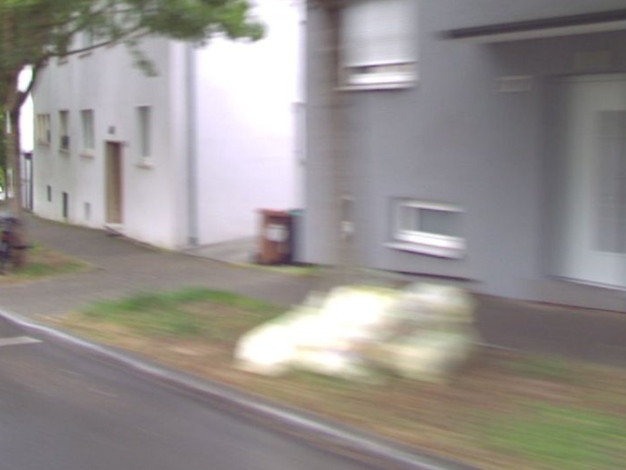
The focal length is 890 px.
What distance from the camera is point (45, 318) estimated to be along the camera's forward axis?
9947mm

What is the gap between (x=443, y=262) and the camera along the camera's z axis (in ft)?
34.2

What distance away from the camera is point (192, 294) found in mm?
10355

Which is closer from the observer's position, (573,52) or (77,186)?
(573,52)

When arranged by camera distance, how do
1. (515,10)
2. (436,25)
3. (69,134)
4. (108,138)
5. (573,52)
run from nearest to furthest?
(573,52)
(515,10)
(436,25)
(108,138)
(69,134)

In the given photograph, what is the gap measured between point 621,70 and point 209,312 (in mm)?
4700

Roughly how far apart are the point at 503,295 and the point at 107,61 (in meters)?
15.5

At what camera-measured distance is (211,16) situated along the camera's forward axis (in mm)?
14950

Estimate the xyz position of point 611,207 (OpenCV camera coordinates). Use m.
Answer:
(2.91, -0.27, 8.75)

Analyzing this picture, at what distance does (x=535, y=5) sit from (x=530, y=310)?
3012 mm

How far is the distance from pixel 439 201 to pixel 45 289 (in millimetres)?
6044

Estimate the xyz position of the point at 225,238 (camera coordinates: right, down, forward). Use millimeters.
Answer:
(-1794, 60, 18172)

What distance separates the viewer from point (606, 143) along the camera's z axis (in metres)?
8.75

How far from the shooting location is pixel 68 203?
28.3 meters

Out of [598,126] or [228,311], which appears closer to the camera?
[598,126]

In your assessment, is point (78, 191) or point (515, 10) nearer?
point (515, 10)

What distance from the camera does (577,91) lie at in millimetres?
8928

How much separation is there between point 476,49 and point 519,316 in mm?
3036

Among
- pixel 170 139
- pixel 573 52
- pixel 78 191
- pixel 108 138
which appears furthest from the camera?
pixel 78 191

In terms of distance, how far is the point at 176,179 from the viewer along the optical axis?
17587mm

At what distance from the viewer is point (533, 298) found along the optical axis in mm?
9332

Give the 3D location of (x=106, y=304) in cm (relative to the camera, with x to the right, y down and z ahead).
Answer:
(-232, 74, 994)

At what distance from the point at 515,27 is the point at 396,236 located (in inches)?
131
